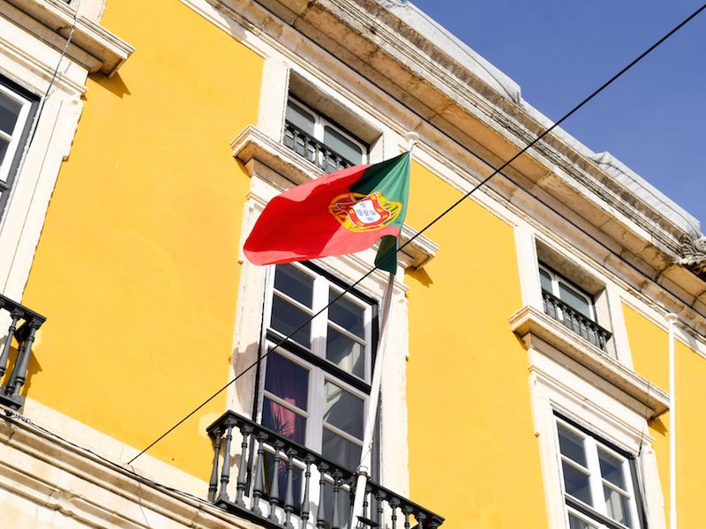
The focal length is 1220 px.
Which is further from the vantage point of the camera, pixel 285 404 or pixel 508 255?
pixel 508 255

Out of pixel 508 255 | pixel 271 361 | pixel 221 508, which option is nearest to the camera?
pixel 221 508

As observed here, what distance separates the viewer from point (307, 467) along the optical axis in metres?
7.50

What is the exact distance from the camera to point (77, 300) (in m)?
7.49

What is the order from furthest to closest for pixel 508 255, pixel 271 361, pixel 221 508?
pixel 508 255
pixel 271 361
pixel 221 508

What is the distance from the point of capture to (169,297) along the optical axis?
8.07m

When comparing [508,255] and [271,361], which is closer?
[271,361]

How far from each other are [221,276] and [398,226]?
4.26 feet

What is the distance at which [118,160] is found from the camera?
28.1ft

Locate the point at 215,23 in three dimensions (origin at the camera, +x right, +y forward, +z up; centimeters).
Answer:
(-119, 1053, 209)

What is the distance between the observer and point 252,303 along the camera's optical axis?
853 centimetres

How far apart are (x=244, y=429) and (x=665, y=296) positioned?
7.17 meters

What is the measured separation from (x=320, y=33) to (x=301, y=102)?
774 mm

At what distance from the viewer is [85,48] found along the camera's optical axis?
8918mm

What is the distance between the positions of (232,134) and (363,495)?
3469 millimetres

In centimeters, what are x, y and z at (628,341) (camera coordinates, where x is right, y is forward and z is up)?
(278, 1225, -78)

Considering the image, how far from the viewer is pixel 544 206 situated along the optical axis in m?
12.6

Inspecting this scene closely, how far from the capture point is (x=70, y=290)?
7492mm

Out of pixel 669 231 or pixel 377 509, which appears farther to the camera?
pixel 669 231

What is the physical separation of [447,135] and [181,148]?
12.2ft

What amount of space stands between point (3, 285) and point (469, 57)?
25.4 feet

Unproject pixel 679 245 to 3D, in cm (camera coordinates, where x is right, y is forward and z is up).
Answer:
(362, 1349, 21)

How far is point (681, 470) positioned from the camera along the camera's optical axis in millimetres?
11204
